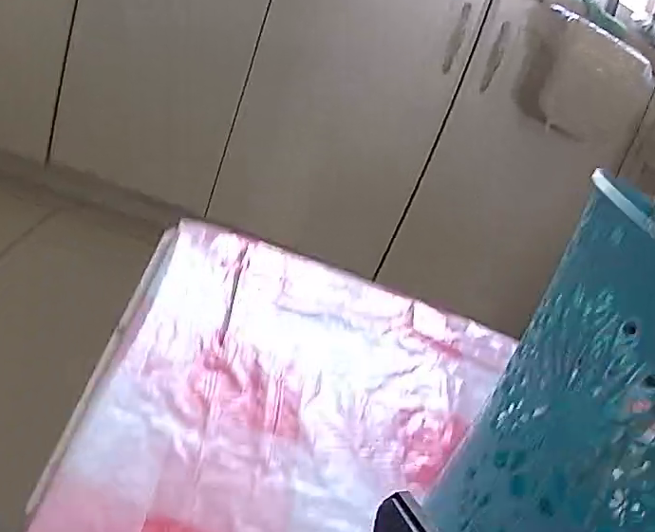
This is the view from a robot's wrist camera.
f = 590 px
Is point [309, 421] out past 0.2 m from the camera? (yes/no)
Yes

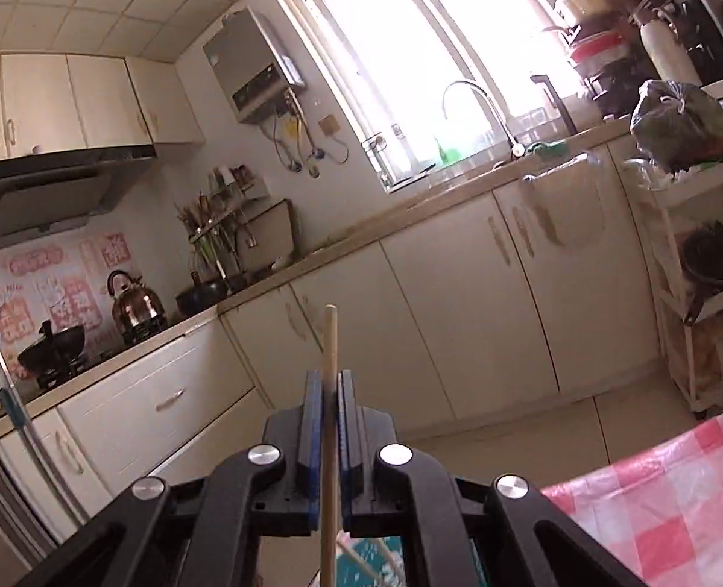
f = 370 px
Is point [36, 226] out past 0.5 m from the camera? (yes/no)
Yes

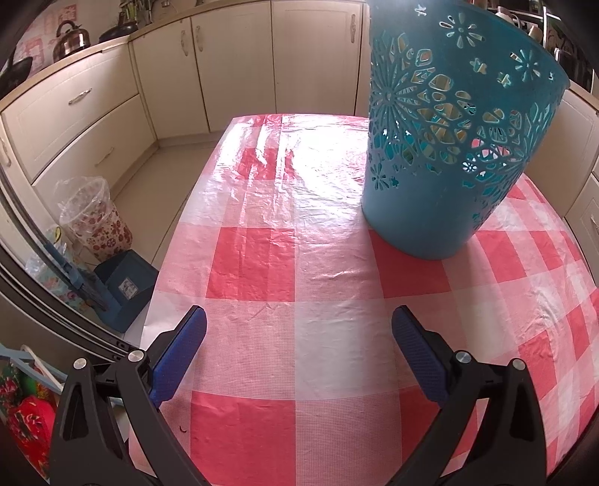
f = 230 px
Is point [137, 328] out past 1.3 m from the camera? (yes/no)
No

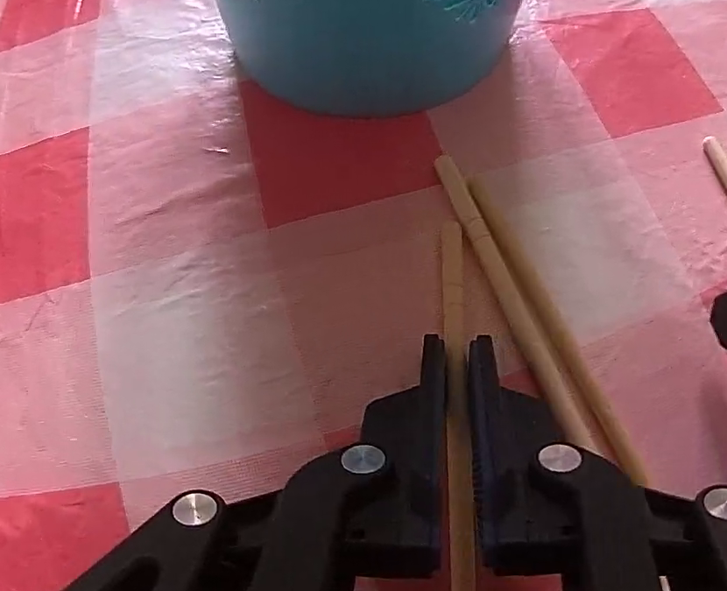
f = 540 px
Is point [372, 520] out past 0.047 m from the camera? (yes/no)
Yes

